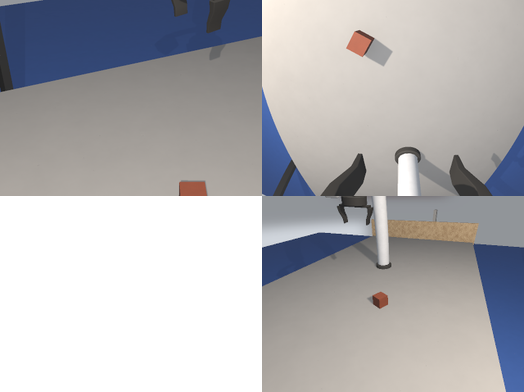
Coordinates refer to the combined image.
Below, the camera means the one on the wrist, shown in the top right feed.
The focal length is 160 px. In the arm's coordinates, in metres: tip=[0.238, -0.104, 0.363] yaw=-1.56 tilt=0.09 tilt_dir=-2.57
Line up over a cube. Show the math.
Cube: pixel (360, 43)
Spot straight below the gripper: (403, 67)
Offset right in the picture ≈ -0.091 m
Offset up in the picture ≈ 0.071 m
Picture right, in the arm's axes = (cos(yaw), sin(yaw)) = (cos(-1.56), sin(-1.56)) = (0.011, -1.000)
Picture up, in the arm's axes = (-sin(yaw), cos(yaw)) = (1.000, 0.011)
Move = offset right · picture right + offset up · picture up = -0.091 · (0.011, -1.000) + 0.071 · (1.000, 0.011) = (0.070, 0.092) m
Goal = tip + move = (0.238, -0.104) + (0.070, 0.092) = (0.308, -0.012) m
Length of the move = √(0.070² + 0.092²) = 0.116 m
Lined up already (within 0.02 m)? 0.116 ≥ 0.02, so no
